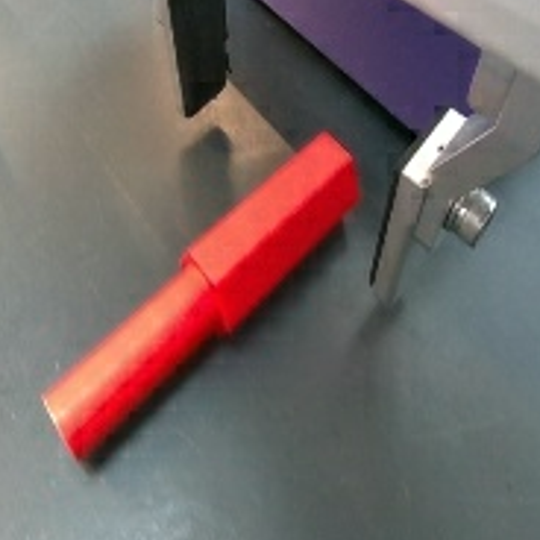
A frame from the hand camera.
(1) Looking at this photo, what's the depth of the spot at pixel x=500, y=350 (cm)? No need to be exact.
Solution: Its depth is about 14 centimeters.
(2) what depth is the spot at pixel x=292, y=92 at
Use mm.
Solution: Estimated at 186 millimeters.
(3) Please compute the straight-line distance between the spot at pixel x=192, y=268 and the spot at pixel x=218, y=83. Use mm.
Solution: That's roughly 72 millimeters.
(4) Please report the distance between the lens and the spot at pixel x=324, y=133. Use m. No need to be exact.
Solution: That's 0.15 meters.
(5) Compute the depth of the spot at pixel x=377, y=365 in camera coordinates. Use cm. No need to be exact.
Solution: The camera is 13 centimeters from the spot at pixel x=377, y=365.
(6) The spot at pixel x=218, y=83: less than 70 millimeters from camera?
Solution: No.
